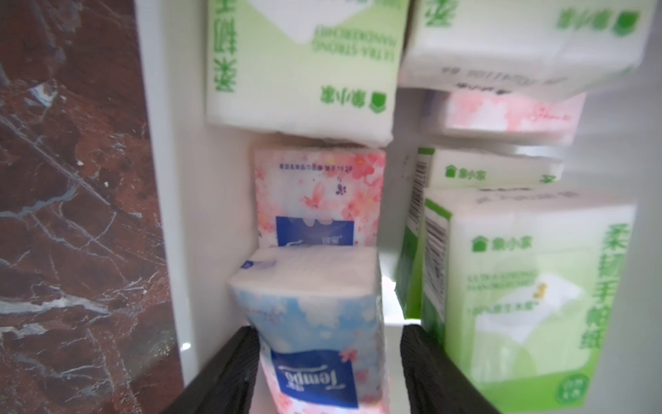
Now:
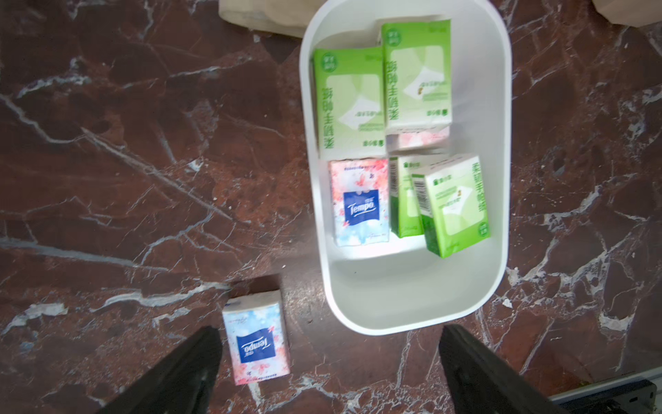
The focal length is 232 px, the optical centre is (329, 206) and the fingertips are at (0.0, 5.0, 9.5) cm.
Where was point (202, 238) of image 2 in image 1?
[61, 226]
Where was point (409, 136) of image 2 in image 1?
[474, 101]
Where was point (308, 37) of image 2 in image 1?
out of view
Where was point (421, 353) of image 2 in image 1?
out of view
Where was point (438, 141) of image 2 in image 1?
[547, 129]
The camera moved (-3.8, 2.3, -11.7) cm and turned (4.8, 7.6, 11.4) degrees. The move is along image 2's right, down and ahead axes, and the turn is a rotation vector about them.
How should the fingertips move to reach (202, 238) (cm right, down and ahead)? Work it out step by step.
Same point in image 1: (61, 226)
Lens distortion: small
Corrected for the turn = (61, 226) rotated by (-4.8, -7.6, -11.4) degrees = (-18, 319)
Disparity in x = -18 − 202 = -220 px
Pixels from centre = -18 − 329 = -347 px
Depth = (focal length × move right − pixels from centre × move ahead) ÷ disparity = (232 × (-3.8) − (-347) × (-11.7)) ÷ (-220) = (-881.6 − 4059.9) ÷ (-220) = -4941.5 ÷ (-220) = 22.5 cm
Right of the camera ≈ -12.3 cm
Down from the camera ≈ 2.9 cm
Offset = (right, down, depth) − fingertips = (-12.3, 2.9, 22.5) − (0.0, 5.0, 9.5) = (-12.3, -2.1, 13.0) cm
Between the fingers? no
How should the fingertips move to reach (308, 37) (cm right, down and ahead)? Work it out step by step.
Same point in image 1: out of view, so can't triangulate
Depth ≈ 15.4 cm
Right of the camera ≈ -1.4 cm
Down from the camera ≈ -10.5 cm
Offset = (right, down, depth) − fingertips = (-1.4, -10.5, 15.4) − (0.0, 5.0, 9.5) = (-1.4, -15.5, 5.9) cm
Between the fingers? no
